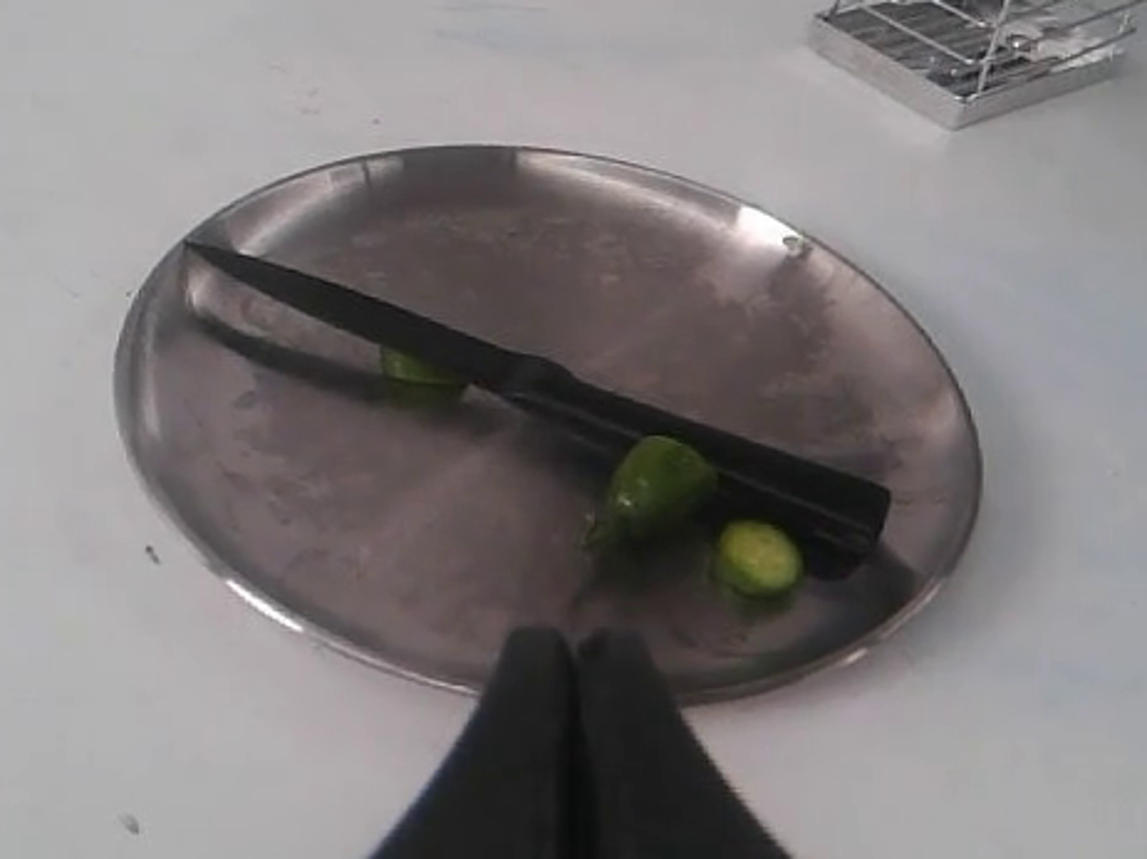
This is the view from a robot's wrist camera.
Q: How wide should I open the fingers to get around the cut slice seen at (759, 560) (inches)? Answer in a sentence.
A: My estimate is 0.9 in.
Q: What's the z-distance of the cut slice seen at (759, 560) from the camera (inches)? Tell me briefly.
A: About 12.9 in.
